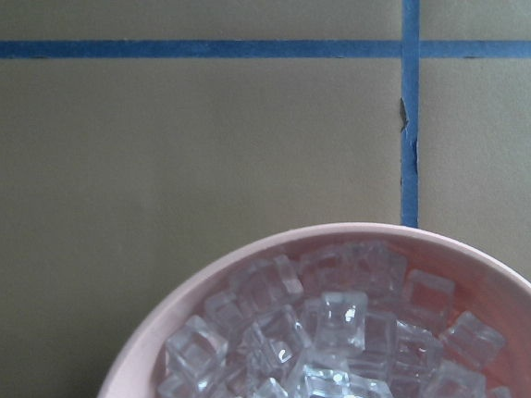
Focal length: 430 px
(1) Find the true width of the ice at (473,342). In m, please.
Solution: roughly 0.024 m
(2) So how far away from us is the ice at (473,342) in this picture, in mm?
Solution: roughly 204 mm
